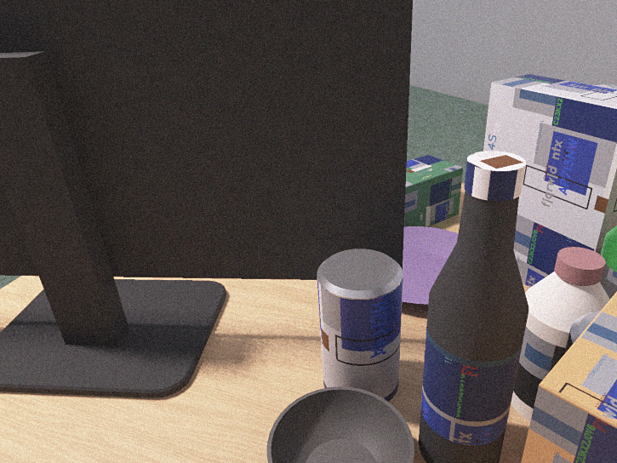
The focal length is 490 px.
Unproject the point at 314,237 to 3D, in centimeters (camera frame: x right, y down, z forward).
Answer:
(0.5, 0.5, 42.7)

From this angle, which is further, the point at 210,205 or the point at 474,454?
the point at 210,205

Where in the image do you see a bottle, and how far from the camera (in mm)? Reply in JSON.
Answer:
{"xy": [475, 327], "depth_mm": 280}

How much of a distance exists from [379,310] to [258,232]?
0.444 feet

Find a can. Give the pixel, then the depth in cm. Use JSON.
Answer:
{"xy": [361, 321], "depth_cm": 35.7}

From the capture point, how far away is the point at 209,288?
22.02 inches

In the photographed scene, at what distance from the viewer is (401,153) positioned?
38.1cm

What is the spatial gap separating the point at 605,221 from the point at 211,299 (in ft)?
1.314

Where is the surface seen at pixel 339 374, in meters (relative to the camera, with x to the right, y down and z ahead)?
(0.025, 0.114, 0.390)

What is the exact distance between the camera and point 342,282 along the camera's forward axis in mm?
359

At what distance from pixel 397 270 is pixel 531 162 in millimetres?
224

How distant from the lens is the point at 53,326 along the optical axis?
0.516m

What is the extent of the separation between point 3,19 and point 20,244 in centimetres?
20.3

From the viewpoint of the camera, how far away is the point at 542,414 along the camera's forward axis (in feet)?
0.622

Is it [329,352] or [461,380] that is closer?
[461,380]

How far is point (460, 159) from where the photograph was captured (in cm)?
282.1

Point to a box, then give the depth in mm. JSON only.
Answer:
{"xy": [571, 162], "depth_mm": 451}

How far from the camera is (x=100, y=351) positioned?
1.566 feet

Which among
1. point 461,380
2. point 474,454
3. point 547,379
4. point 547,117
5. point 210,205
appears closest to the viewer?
point 547,379

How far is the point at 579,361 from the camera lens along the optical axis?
0.636ft
